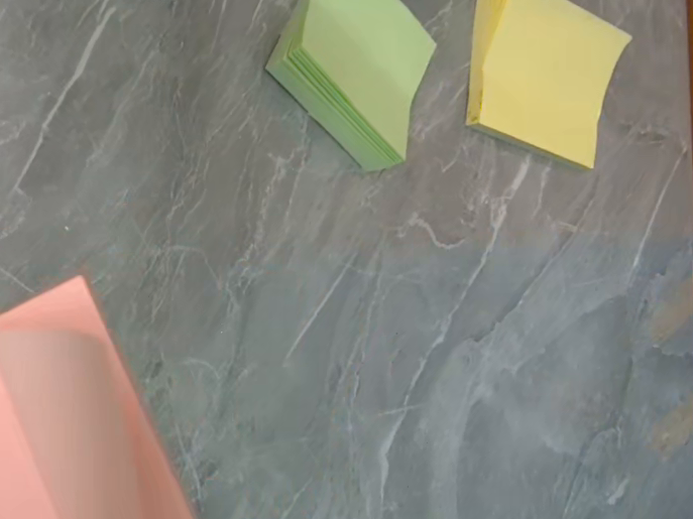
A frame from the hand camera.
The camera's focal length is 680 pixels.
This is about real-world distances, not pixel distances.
**How far is the spot at pixel <261, 344> to the spot at pixel <285, 304>?**
0.022 meters

**Identify whichever of the spot at pixel <358, 89> and the spot at pixel <633, 329> lies farther from the camera.
(A) the spot at pixel <633, 329>
(B) the spot at pixel <358, 89>**
A

**Please determine how far apart the spot at pixel <566, 69> and the spot at pixel <602, 504> are.
(A) 0.119 meters
(B) 0.252 meters**
B

**Can you tell if the spot at pixel <602, 504> is more than 0.3 meters away from the camera?
(A) No
(B) Yes**
B

**Looking at this photo, what's the depth of the spot at pixel <285, 304>?
(A) 0.974 meters
(B) 0.675 meters
(C) 0.468 meters
(D) 0.324 meters**
D

**Camera distance of the spot at pixel <261, 344>?
(A) 0.315 meters
(B) 0.087 meters
(C) 0.166 meters
(D) 0.598 meters**
A

